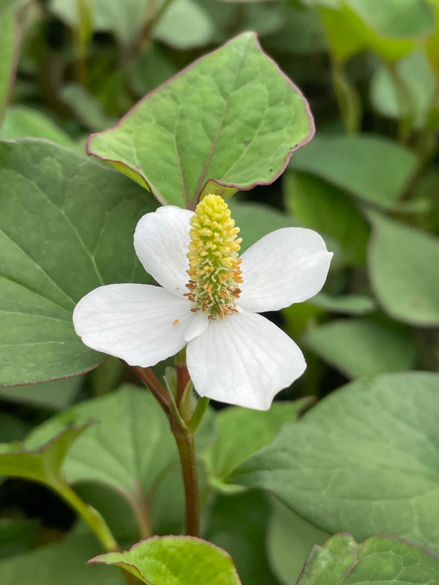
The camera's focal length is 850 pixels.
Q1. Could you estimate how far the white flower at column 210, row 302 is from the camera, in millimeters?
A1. roughly 112 mm

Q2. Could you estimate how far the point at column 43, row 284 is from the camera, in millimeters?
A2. roughly 116 mm

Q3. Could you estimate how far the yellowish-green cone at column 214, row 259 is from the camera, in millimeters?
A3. roughly 112 mm

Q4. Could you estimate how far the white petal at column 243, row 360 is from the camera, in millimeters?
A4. roughly 106 mm

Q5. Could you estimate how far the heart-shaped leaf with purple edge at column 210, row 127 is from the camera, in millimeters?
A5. roughly 122 mm

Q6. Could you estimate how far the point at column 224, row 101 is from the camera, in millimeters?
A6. roughly 122 mm

